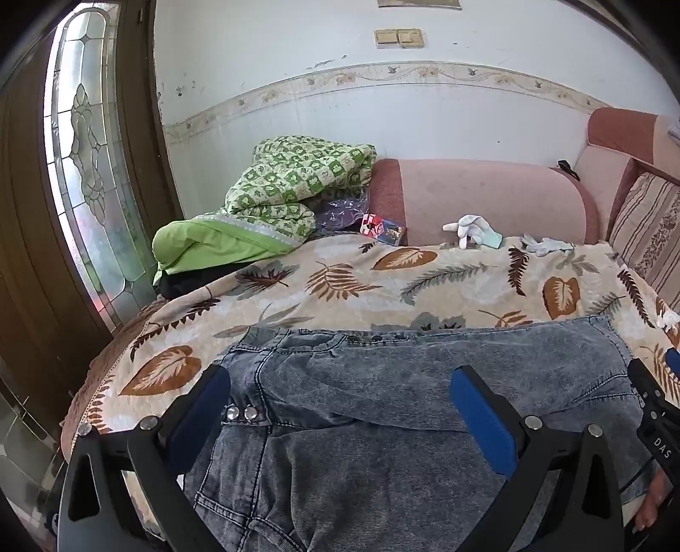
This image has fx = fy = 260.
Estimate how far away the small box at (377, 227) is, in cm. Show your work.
Physical span ≈ 12.1 cm
Endpoints: (362, 222), (403, 237)
Span in the image = sqrt((403 - 362)^2 + (237 - 222)^2) = 44 px
Distance from the camera = focal length * physical span / span in the image = 260 * 12.1 / 44 = 71.5 cm
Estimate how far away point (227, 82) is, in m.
0.747
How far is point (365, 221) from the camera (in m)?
0.701
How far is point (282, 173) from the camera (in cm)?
64.1
